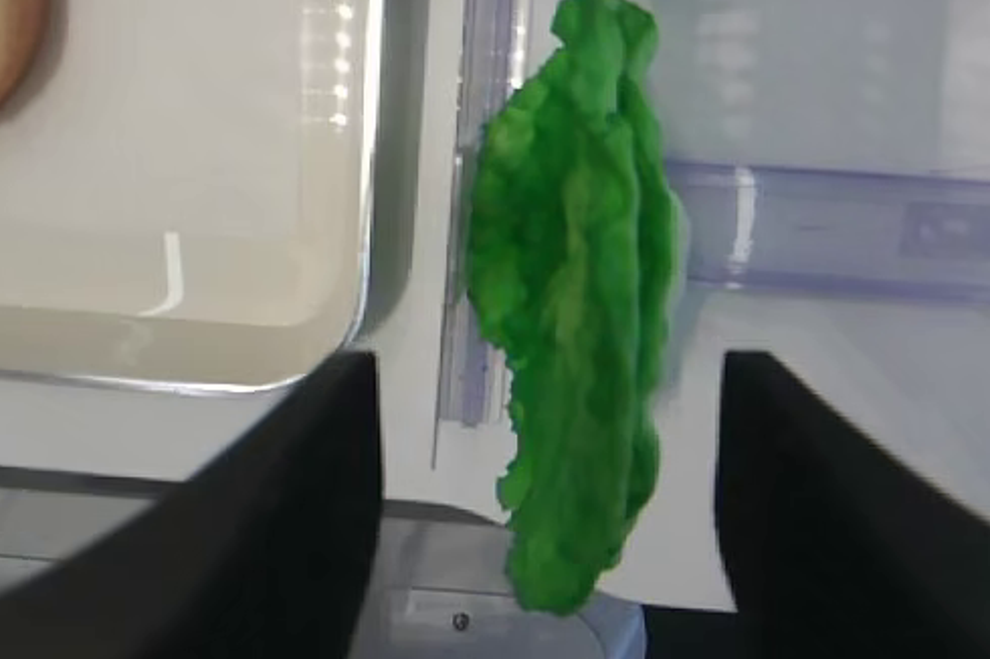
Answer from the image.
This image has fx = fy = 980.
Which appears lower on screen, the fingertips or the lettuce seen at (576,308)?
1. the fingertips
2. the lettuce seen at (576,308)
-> 1
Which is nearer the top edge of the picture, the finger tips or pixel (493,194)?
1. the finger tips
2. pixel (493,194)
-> 2
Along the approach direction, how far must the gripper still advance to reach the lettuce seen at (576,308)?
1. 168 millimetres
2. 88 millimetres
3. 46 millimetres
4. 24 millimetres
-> 3
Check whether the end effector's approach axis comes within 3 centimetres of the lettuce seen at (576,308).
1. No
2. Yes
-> 2
